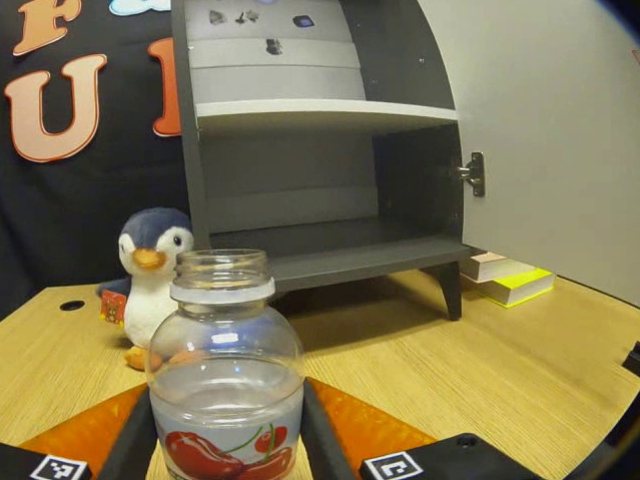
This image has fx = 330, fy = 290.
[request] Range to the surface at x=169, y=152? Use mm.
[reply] Around 683mm.
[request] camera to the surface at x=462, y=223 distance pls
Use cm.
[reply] Around 43.7cm.
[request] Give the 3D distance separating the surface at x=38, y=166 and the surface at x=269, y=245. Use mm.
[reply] Around 672mm.
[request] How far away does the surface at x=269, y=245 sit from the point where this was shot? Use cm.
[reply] Around 48.8cm.
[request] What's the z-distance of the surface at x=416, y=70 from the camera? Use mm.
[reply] Around 452mm.
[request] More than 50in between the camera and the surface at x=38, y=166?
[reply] No.
